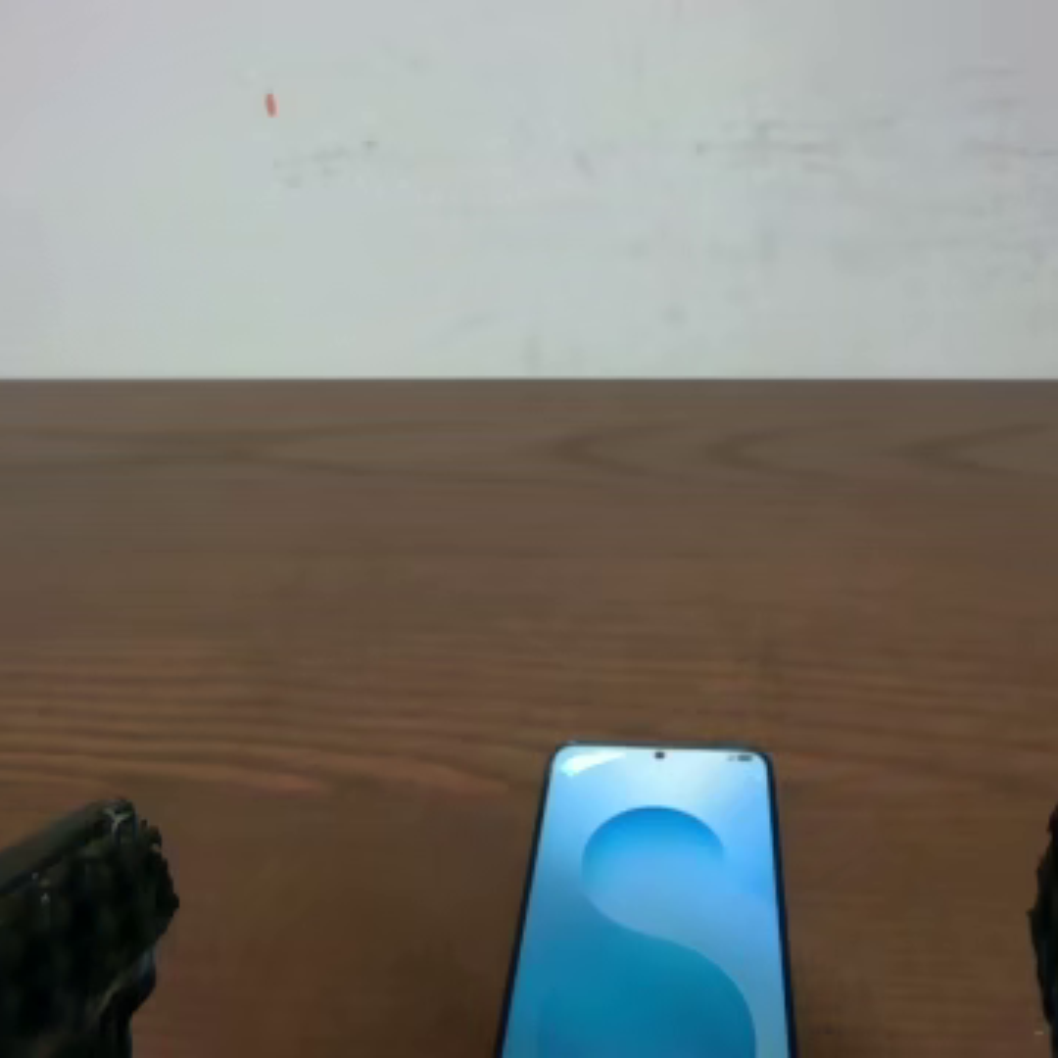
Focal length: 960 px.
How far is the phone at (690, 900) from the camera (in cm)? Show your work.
True span ~ 7.4 cm
Endpoints: (524, 900), (783, 900)
Span in the image = 783 - 524 = 259 px
Distance from the camera = focal length * true span / span in the image = 960 * 7.4 / 259 = 27.4 cm
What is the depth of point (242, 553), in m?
0.445
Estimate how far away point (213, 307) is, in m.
0.599
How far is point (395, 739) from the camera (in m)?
0.340
